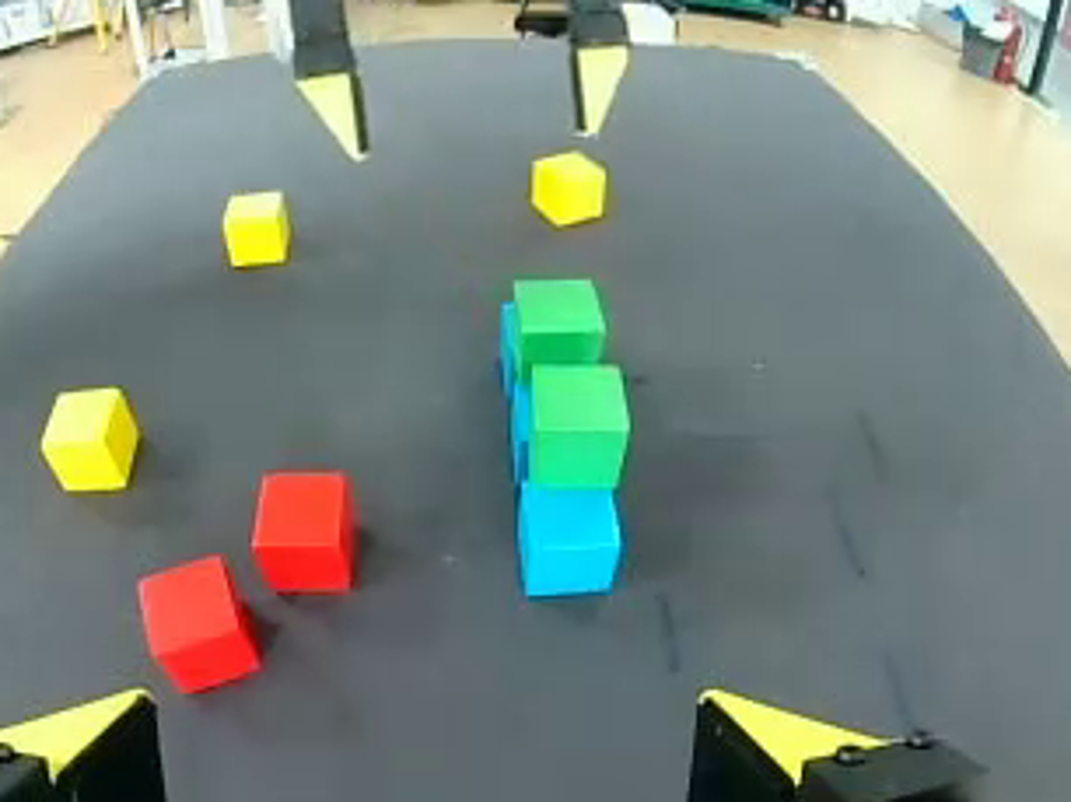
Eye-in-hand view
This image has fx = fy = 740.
### Can you tell me if the green cube located at (582, 425) is too wide for a gripper that opens to 1 cm? Answer yes or no.
yes

### Is the red cube located at (302, 530) less wide than 1.4 cm? Answer yes or no.
no

### Is the blue cube located at (565, 523) less than 8 cm in width? Answer yes or no.
yes

### Toward the yellow cube located at (92, 436): must the green cube located at (582, 425) shift left or right in the frame?
left

### In the frame, is the green cube located at (582, 425) to the right or to the left of the red cube located at (302, 530)?
right

### What horizontal direction, left or right, takes the blue cube located at (565, 523) to the red cube located at (302, 530) in this picture?
left

